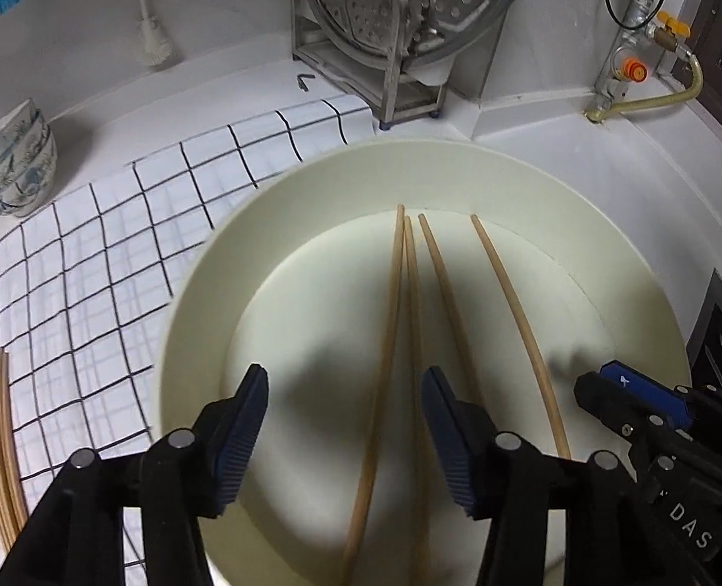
Input: The spot at (287, 54) is how far from the camera? [millimetres] Answer in JSON.
Output: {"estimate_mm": 403}
Input: What's the depth to the spot at (235, 276)? [millimetres] Answer in JSON.
Output: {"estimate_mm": 177}
Input: The spot at (477, 68) vs the spot at (518, 8): is the first one farther from the camera? Answer in JSON.
Output: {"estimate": true}
Input: What depth does the camera see the spot at (455, 295) at? [millimetres] Answer in JSON.
Output: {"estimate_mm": 216}
Input: Between the spot at (287, 54) and the spot at (518, 8), how far is it? [millimetres] Answer in JSON.
Output: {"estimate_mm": 319}
